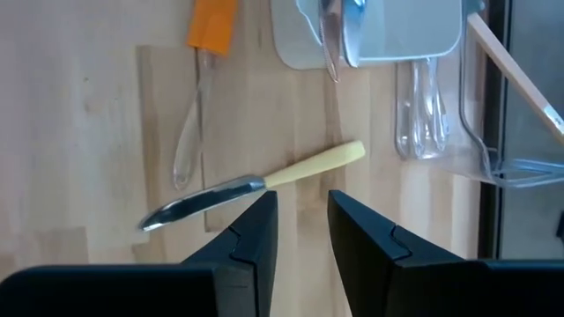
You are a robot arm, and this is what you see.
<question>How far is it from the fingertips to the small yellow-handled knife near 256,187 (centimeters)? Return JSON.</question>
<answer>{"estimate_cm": 15.3}</answer>
